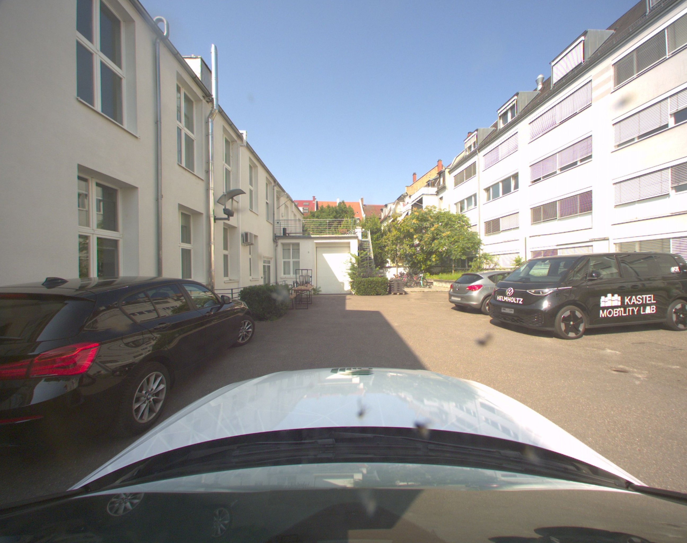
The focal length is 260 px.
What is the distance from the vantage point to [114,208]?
21.3 feet

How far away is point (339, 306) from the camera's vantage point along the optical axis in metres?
11.0

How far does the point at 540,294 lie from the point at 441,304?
5.71 metres

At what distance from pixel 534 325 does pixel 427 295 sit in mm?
9872

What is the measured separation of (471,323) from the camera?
7308 millimetres

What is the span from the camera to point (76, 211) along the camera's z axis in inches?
186

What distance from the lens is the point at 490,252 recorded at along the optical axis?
23.1 meters

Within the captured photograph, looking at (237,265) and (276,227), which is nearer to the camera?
(237,265)

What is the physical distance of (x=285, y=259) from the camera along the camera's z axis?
18.1 metres

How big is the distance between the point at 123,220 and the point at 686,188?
20.8 meters

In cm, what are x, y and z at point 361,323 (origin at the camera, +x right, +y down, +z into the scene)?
(37, 149, 721)

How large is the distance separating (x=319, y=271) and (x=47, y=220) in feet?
47.7

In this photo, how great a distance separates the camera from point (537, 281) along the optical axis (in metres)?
6.10

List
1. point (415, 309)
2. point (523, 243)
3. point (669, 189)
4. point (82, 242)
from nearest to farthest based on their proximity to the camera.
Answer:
1. point (82, 242)
2. point (415, 309)
3. point (669, 189)
4. point (523, 243)

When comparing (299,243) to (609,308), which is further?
(299,243)

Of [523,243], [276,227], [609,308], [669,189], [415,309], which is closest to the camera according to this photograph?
[609,308]

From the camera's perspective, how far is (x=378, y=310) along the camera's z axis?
9454mm

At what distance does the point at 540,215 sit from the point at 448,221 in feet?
23.2

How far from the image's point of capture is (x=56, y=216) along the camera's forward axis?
441cm

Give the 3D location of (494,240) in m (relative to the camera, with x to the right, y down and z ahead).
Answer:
(12.95, -2.54, 22.71)

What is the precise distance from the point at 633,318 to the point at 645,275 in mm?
1043

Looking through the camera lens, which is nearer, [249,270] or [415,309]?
[415,309]

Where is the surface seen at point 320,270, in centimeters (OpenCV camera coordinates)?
(-203, 2, 1850)
